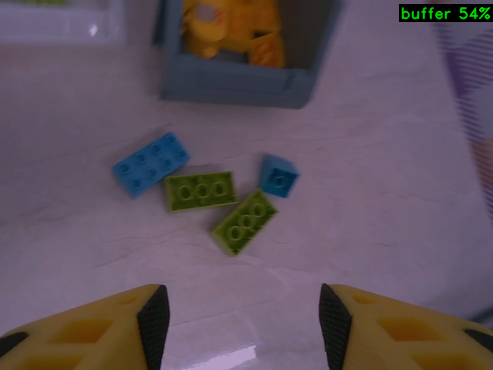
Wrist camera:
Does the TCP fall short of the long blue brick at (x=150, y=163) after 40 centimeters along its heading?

no

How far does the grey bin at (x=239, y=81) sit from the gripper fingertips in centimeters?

22.6 centimeters

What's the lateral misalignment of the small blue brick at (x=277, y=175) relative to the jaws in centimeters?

right by 3.6 centimeters

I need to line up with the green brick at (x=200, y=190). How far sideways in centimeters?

left by 3.8 centimeters

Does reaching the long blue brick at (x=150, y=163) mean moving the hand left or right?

left

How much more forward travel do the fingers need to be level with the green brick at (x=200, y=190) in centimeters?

18.1 centimeters

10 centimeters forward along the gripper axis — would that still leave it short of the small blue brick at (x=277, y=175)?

yes

